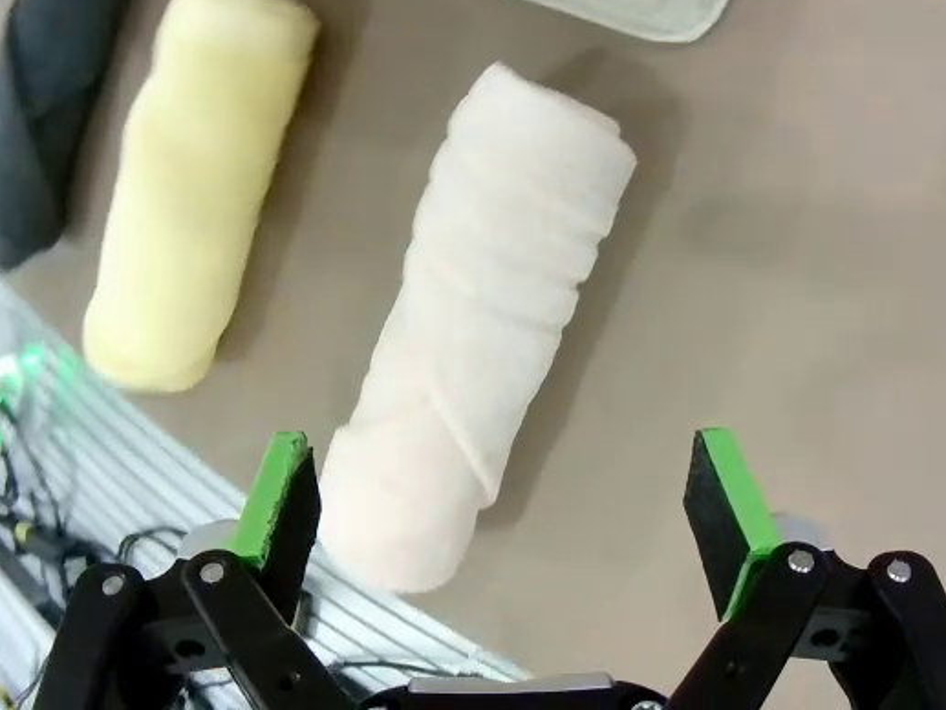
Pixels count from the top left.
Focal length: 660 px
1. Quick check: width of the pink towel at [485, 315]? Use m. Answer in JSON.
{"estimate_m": 0.066}
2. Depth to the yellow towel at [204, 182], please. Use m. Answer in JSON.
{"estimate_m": 0.294}
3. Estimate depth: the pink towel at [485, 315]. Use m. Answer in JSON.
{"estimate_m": 0.245}
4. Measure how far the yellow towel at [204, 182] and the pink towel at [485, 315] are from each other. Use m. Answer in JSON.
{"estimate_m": 0.160}
